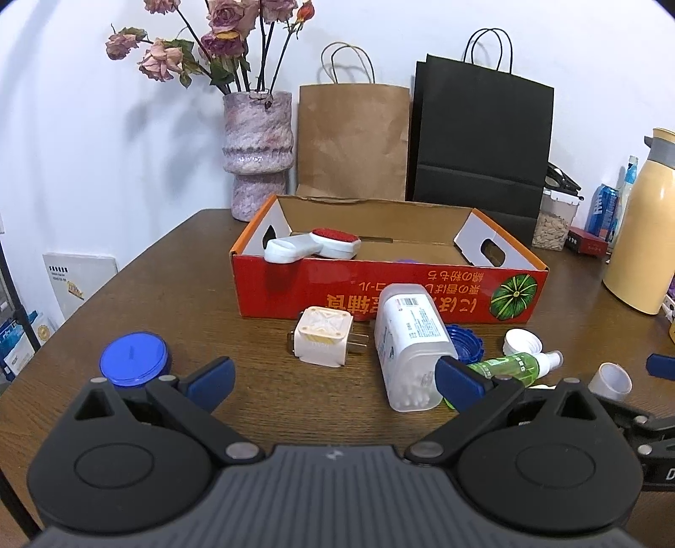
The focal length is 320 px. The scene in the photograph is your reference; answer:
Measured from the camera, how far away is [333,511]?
4.3 centimetres

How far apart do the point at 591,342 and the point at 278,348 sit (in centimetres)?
36.2

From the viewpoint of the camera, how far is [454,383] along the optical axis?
11.5 centimetres

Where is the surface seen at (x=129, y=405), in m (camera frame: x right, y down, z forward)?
(-0.063, 0.038, 0.075)

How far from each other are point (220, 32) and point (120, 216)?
59.2cm

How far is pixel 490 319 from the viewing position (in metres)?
0.313

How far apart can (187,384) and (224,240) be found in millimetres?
418

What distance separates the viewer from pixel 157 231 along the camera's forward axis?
2.332ft

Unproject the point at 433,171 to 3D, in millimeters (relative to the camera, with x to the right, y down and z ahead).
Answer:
(165, -184, 492)

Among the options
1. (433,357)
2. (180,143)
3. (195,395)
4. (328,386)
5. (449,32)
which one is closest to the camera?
(195,395)

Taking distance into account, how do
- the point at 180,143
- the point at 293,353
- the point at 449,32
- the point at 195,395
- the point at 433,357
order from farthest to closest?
the point at 180,143, the point at 449,32, the point at 293,353, the point at 433,357, the point at 195,395

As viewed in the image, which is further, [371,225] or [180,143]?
[180,143]

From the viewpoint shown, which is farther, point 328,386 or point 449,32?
point 449,32

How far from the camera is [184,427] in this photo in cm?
6.5

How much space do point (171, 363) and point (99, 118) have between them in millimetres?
753

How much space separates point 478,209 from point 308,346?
1.375 feet

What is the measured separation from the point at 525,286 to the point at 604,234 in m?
0.539

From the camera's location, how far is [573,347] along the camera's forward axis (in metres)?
0.279

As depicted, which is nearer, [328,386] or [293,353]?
[328,386]

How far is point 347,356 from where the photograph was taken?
0.877 feet

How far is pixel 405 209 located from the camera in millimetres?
481

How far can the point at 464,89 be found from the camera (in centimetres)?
42.5

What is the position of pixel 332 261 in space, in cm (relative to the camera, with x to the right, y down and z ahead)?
(-0.3, -1.7, 27.3)
